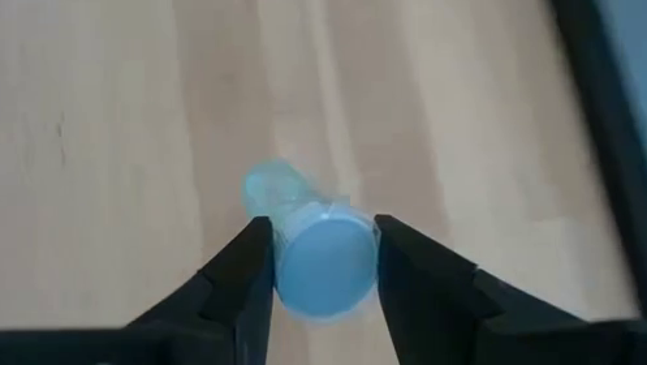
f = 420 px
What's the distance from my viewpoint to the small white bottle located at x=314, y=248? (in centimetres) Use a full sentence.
Relative to the camera, the small white bottle located at x=314, y=248 sits at a depth of 9.4 cm.

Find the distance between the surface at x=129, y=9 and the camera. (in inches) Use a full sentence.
Seen from the camera, the surface at x=129, y=9 lies at a depth of 9.8 in.

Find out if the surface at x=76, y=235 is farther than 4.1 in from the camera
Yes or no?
Yes.

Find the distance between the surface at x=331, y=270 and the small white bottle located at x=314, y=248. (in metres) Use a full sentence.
The real-world distance between the surface at x=331, y=270 and the small white bottle located at x=314, y=248 is approximately 0.007 m.

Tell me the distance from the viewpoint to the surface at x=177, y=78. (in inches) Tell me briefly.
The surface at x=177, y=78 sits 9.7 in from the camera.

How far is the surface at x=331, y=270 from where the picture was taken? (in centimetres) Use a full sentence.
From the lens, the surface at x=331, y=270 is about 9.7 cm away.

